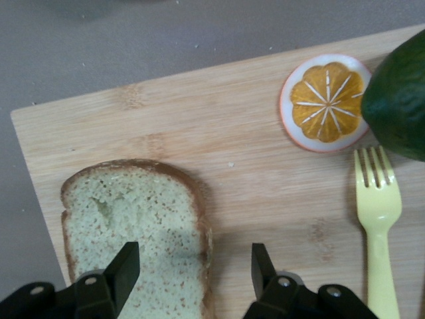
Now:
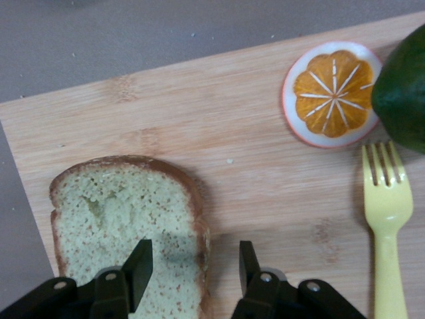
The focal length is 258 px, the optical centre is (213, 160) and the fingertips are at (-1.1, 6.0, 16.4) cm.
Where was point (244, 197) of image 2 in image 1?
[244, 198]
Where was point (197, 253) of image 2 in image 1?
[200, 251]
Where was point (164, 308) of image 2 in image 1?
[168, 304]
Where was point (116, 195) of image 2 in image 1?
[124, 196]
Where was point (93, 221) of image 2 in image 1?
[102, 221]
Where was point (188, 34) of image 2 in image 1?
[192, 45]
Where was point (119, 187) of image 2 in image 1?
[126, 189]
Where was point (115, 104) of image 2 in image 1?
[123, 110]
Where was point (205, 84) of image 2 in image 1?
[208, 92]
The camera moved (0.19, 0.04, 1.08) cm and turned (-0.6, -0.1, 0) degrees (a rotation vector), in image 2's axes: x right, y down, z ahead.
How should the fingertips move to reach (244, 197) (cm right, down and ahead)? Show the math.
In image 1: (244, 198)
Lens distortion: small
Without the rotation = (244, 198) rotated by (0.6, 0.1, 0) degrees = (244, 195)
Shift in y = 195 − 197 = -2 px, too small to triangulate
Estimated depth ≈ 16.9 cm
Right of the camera = (x − centre x) × depth / focal length = (244 − 213) × 16.9 / 258 = 2.0 cm
Down from the camera = (y − centre y) × depth / focal length = (197 − 160) × 16.9 / 258 = 2.4 cm
From the fingertips = (right, down, depth) − fingertips = (2.0, 2.4, 16.9) − (-1.1, 6.0, 16.4) = (3.1, -3.6, 0.5) cm
Is that point where the fingertips would close? no
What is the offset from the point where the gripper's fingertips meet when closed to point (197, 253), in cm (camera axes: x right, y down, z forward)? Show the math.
In image 1: (200, 251)
Lens distortion: small
Without the rotation = (200, 251) rotated by (0.6, 0.1, 0) degrees = (200, 248)
Shift in y = 248 − 253 = -5 px, too small to triangulate
Estimated depth ≈ 16.6 cm
Right of the camera = (x − centre x) × depth / focal length = (197 − 213) × 16.6 / 258 = -1.0 cm
Down from the camera = (y − centre y) × depth / focal length = (253 − 160) × 16.6 / 258 = 6.0 cm
From the fingertips = (right, down, depth) − fingertips = (-1.0, 6.0, 16.6) − (-1.1, 6.0, 16.4) = (0.1, 0.0, 0.2) cm
Is that point where the fingertips would close? yes
